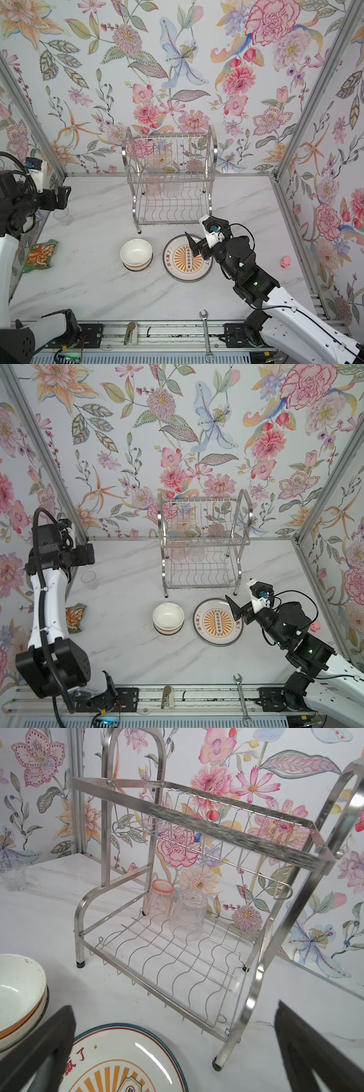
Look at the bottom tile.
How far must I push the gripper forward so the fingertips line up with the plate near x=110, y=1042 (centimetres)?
12.3 cm in the pointing direction.
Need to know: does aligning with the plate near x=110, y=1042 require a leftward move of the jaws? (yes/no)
yes
